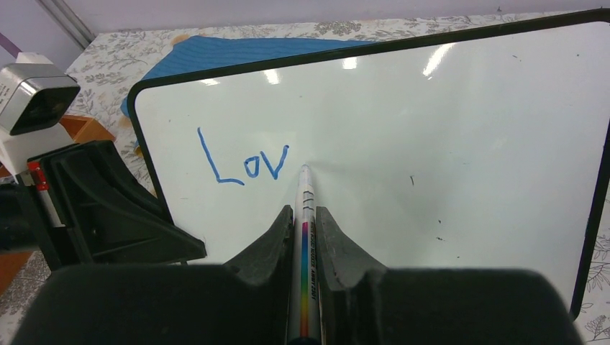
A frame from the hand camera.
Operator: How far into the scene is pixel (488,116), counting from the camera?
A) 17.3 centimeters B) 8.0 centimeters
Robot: A) 17.3 centimeters
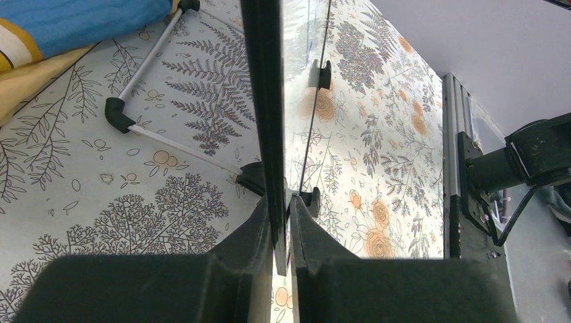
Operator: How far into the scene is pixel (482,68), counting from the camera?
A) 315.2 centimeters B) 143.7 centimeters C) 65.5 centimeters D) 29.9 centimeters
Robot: C) 65.5 centimeters
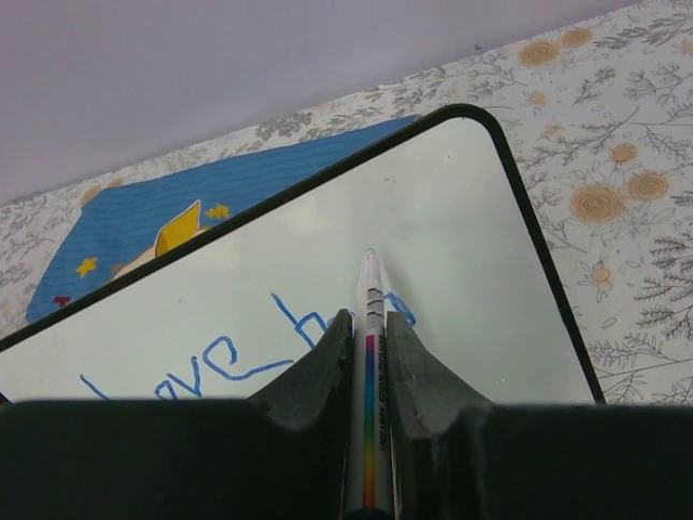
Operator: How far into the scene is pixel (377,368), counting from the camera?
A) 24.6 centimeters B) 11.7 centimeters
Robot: B) 11.7 centimeters
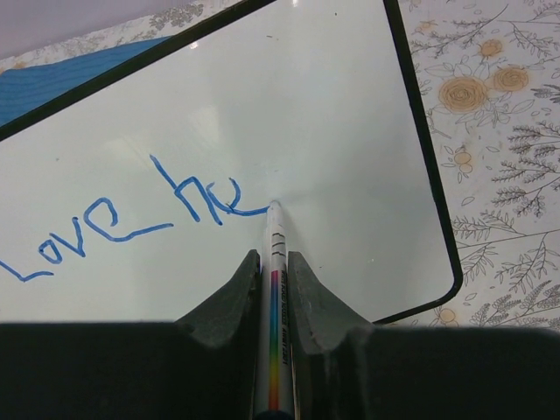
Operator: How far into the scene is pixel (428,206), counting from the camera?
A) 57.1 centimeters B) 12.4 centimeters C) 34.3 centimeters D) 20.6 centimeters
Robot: D) 20.6 centimeters
